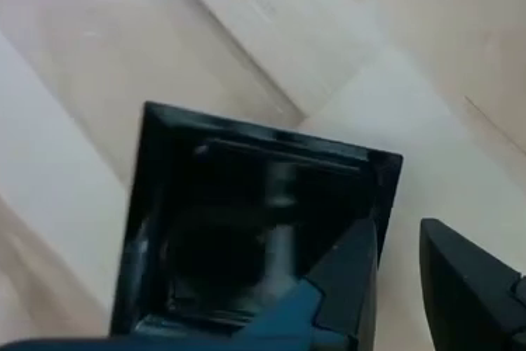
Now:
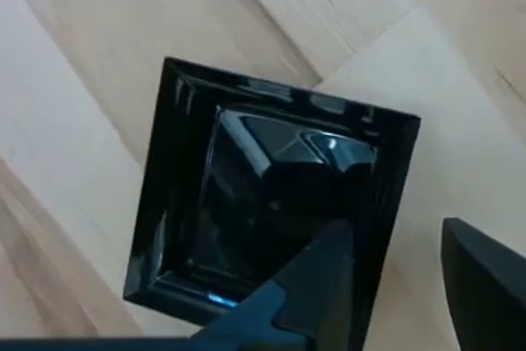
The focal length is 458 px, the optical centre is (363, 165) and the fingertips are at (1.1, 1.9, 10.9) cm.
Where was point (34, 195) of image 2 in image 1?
[44, 241]
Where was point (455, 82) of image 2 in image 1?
[429, 113]
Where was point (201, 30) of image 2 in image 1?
[191, 79]
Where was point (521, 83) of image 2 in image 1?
[491, 110]
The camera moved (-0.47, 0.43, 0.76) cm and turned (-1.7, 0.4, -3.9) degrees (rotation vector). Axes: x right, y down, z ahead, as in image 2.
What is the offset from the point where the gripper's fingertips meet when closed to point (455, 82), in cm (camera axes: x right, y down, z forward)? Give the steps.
Same point in image 1: (429, 113)
Lens distortion: small
Without the rotation = (429, 113) rotated by (1.7, -0.4, 3.9) degrees = (430, 104)
Shift in x = 430 - 455 = -25 px
Pixels from centre = 430 - 363 = 67 px
Depth = (focal length * move right - pixels from centre * move ahead) / shift = (458 * (-0.47) - 67 * 0.76) / (-25) = (-215.26 - 50.92) / (-25) = -266.18 / (-25) = 10.6 cm
Right of the camera = (x - centre x) * depth / focal length = (455 - 363) * 10.6 / 458 = 2.1 cm
Down from the camera = (y - centre y) * depth / focal length = (82 - 165) * 10.6 / 458 = -1.9 cm
From the fingertips = (right, down, depth) - fingertips = (2.1, -1.9, 10.6) - (1.1, 1.9, 10.9) = (1.0, -3.8, -0.3) cm
Would closing now pinch that exact spot? no
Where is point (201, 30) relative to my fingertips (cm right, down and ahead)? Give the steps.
Same point in image 1: (191, 79)
Lens distortion: small
Without the rotation = (191, 79) rotated by (1.7, -0.4, 3.9) degrees = (193, 53)
Shift in y = 53 - 30 = 23 px
Pixels from centre = 53 - 165 = -112 px
Depth = (focal length * move down - pixels from centre * move ahead) / shift = (458 * 0.43 - (-112) * 0.76) / 23 = (196.94 - (-85.12)) / 23 = 282.06 / 23 = 12.3 cm
Right of the camera = (x - centre x) * depth / focal length = (201 - 363) * 12.3 / 458 = -4.4 cm
Down from the camera = (y - centre y) * depth / focal length = (30 - 165) * 12.3 / 458 = -3.6 cm
From the fingertips = (right, down, depth) - fingertips = (-4.4, -3.6, 12.3) - (1.1, 1.9, 10.9) = (-5.5, -5.5, 1.4) cm
Would closing now pinch that exact spot? no
